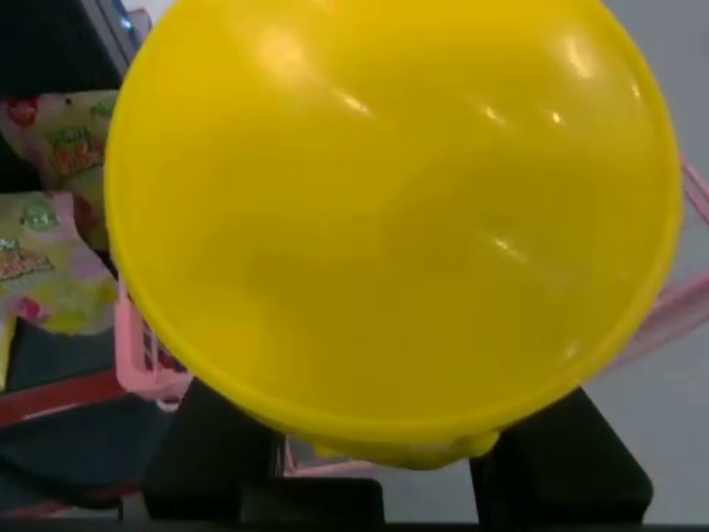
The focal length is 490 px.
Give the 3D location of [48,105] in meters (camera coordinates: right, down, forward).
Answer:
(-0.351, -0.184, 0.557)

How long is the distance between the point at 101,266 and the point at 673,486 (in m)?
1.096

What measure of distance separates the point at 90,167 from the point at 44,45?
0.136m

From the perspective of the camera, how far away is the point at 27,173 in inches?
23.53

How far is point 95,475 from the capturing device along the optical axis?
90.8 cm

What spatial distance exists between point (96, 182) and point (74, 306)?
154 millimetres

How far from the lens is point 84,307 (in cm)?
57.2

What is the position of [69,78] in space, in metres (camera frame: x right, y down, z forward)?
(-0.328, -0.216, 0.560)

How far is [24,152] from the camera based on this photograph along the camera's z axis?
57.8 cm

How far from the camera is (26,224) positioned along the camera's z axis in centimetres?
48.4

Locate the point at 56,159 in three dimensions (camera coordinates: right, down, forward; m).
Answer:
(-0.356, -0.127, 0.579)

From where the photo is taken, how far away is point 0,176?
0.653 metres

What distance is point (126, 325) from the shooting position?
377 mm

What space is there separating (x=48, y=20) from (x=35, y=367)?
39.8cm

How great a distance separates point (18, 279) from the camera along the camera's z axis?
0.529m

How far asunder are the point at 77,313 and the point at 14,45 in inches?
11.84

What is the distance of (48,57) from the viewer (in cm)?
53.4
